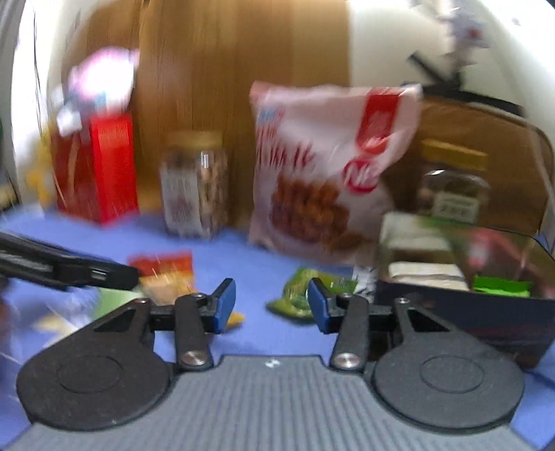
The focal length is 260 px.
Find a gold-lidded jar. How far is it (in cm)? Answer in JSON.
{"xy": [193, 169], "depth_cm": 35.4}
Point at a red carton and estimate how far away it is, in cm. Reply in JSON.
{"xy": [95, 179], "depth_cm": 38.0}
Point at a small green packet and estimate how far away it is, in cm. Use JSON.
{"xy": [293, 306], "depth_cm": 23.6}
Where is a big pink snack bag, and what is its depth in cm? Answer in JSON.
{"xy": [326, 143], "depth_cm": 29.6}
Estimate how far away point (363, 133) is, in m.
0.285
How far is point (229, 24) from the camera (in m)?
0.334
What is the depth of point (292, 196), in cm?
32.1
